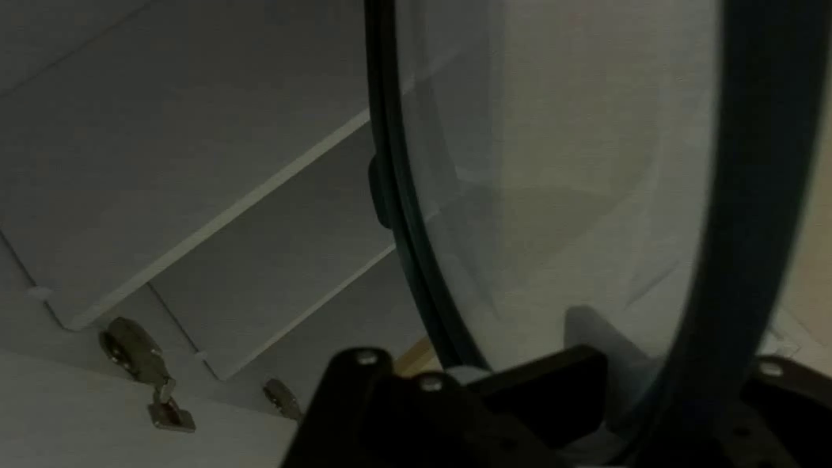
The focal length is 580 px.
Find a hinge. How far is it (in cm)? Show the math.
Position in the image: (133, 351)
Edges: (112, 321), (187, 432)
Apparent size = √((187 - 112)² + (432 - 321)²) = 134 px
Actual size ≈ 11.1 cm
Depth = focal length × actual size / apparent size = 580 × 11.1 / 134 = 48.0 cm
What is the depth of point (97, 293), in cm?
44.4
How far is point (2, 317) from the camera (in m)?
0.395
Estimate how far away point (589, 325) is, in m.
0.145
